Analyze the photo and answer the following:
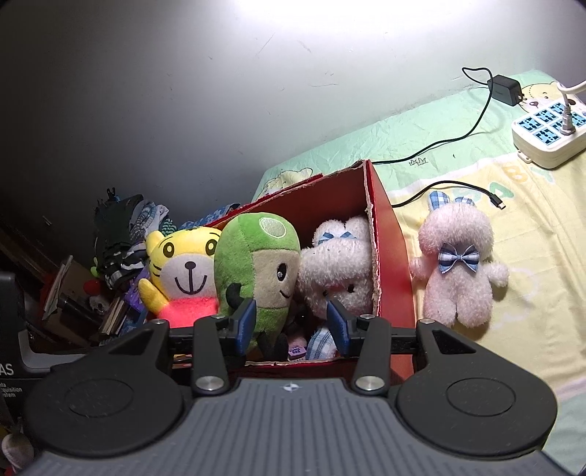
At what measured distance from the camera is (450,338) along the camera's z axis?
0.238 ft

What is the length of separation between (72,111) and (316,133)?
32.13 inches

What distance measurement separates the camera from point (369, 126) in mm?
555

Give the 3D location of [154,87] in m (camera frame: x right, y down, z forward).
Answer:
(-0.354, -0.385, 0.564)

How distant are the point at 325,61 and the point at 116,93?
0.577 m

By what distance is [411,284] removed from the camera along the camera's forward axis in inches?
10.87

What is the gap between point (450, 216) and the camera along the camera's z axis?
0.220 metres

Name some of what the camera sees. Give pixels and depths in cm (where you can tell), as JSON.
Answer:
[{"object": "green plush", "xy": [260, 263], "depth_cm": 20.5}, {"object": "yellow tiger plush", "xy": [179, 271], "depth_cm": 29.6}, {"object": "white power strip", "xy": [549, 135]}, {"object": "white bunny", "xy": [340, 263], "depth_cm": 21.1}, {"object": "blue bow", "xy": [450, 259], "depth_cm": 21.7}, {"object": "red cardboard box", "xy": [392, 252]}]

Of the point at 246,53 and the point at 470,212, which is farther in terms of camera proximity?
the point at 246,53

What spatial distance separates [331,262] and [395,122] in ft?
1.431

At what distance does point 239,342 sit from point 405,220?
30.5 centimetres

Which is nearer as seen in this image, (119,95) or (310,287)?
(310,287)

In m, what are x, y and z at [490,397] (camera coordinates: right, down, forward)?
(0.045, 0.036, 0.041)

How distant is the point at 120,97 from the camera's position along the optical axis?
58.9cm

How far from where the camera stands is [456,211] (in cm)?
21.9

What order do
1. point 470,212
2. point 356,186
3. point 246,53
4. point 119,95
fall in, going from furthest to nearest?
point 119,95, point 246,53, point 356,186, point 470,212

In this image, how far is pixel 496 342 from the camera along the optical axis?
18.3cm

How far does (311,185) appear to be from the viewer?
0.931 ft
